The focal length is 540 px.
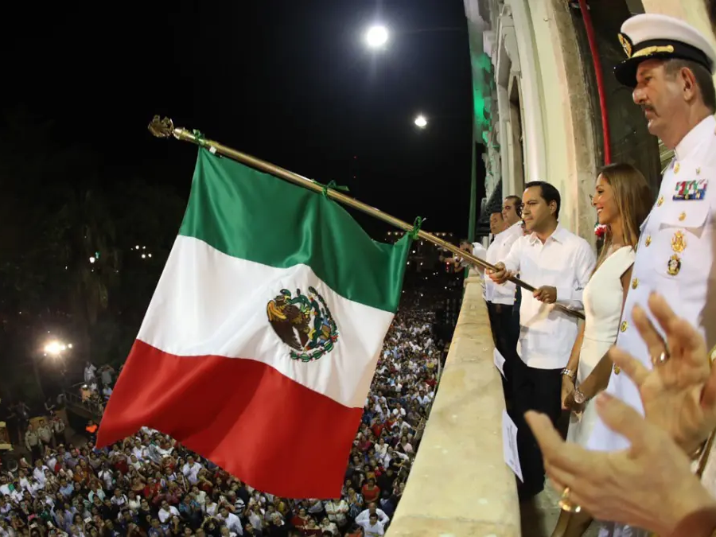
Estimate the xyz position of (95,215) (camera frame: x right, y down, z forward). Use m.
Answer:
(-13.13, -2.63, 26.66)

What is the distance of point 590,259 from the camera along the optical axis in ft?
12.0

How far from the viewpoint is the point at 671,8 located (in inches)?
104

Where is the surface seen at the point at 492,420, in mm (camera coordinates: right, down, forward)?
(605, 684, 2460)

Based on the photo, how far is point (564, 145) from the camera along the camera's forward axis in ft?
20.6

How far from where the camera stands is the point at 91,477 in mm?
11527

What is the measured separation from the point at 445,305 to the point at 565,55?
72.8 feet

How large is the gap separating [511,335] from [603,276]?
3254mm

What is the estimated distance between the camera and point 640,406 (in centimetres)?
176

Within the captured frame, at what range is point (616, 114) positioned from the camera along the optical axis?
19.7 ft

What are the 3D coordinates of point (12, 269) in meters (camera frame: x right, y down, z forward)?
(-15.76, 0.04, 24.14)

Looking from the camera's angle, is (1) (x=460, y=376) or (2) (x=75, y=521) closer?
(1) (x=460, y=376)

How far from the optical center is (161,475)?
36.6 ft

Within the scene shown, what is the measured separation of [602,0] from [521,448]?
5656 mm

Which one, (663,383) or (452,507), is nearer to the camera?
(663,383)

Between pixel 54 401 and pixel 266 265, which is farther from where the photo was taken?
pixel 54 401

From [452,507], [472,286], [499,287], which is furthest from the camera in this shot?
[472,286]

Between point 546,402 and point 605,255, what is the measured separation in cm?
108

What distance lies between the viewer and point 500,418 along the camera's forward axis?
2.49m

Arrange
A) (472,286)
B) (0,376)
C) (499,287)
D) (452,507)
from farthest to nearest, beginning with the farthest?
(0,376)
(472,286)
(499,287)
(452,507)

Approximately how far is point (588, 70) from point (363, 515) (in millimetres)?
6899

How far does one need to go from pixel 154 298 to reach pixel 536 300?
2408 mm

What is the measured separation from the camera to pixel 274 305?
9.69 ft
